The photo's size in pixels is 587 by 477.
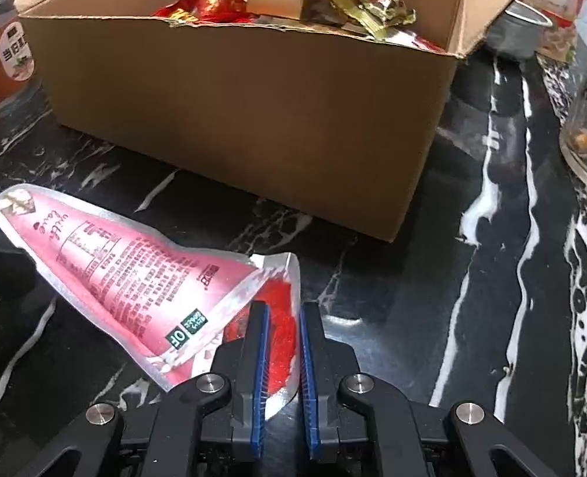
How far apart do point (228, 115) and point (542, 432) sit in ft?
0.581

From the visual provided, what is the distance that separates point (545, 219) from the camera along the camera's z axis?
0.164 m

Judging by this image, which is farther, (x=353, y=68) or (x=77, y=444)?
(x=353, y=68)

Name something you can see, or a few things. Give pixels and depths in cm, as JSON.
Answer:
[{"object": "pouch", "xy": [117, 275], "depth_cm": 11.9}, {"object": "box", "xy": [245, 123], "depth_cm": 12.9}]

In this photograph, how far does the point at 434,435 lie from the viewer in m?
0.066

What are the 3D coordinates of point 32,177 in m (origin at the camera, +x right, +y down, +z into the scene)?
(-0.160, -0.035, 0.176)

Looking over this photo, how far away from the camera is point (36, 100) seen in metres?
0.231

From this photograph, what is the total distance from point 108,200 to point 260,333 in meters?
0.116

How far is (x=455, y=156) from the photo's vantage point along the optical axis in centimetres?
19.0

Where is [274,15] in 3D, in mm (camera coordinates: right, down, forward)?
(-12, -157, 219)

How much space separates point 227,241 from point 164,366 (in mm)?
62

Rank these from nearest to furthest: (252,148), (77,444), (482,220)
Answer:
(77,444) < (252,148) < (482,220)

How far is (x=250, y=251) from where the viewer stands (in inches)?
5.92

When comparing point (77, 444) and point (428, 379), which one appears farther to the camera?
point (428, 379)

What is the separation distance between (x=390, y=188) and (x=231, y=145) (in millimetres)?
67

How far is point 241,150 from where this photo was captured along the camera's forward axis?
14.4 centimetres

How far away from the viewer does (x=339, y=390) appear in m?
0.080

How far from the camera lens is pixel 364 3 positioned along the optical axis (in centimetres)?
19.8
